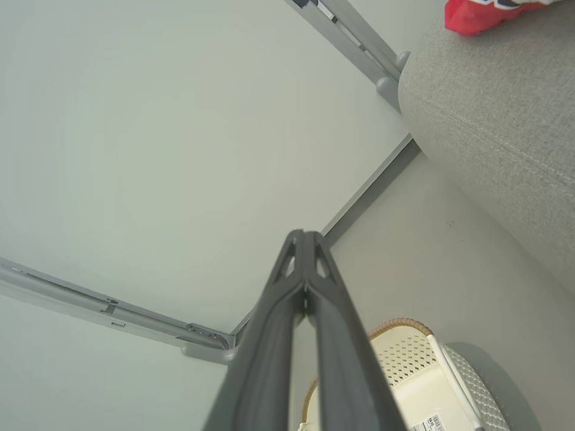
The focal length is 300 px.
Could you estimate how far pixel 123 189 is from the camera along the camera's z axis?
2.505 ft

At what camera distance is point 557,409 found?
353 mm

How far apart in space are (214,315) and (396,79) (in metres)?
0.920

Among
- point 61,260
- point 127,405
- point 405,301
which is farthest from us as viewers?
point 61,260

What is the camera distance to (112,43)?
0.594 metres

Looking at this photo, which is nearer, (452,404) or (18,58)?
(452,404)

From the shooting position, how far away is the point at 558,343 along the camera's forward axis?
1.259 ft

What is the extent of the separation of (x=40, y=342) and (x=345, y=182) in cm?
86.2

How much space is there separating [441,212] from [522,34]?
0.475 meters

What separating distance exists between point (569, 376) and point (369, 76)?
64.6 centimetres

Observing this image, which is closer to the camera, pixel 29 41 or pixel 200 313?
pixel 29 41

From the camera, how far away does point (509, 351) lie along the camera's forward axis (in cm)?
43.0

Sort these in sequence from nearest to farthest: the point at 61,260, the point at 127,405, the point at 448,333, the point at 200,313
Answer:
the point at 448,333 → the point at 127,405 → the point at 61,260 → the point at 200,313

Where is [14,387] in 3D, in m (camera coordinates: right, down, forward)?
(-0.585, 0.368, 0.609)

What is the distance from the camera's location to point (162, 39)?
1.974ft

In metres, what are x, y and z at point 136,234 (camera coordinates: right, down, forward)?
(-0.425, 0.056, 0.837)

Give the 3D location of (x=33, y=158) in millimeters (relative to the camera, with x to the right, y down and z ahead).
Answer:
(-605, -135, 696)

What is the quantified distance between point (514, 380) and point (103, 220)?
94.6 centimetres

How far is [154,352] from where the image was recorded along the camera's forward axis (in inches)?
33.65

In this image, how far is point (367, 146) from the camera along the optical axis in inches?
30.10

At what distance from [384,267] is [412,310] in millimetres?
139

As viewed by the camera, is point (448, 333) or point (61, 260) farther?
point (61, 260)

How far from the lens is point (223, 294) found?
0.990 m
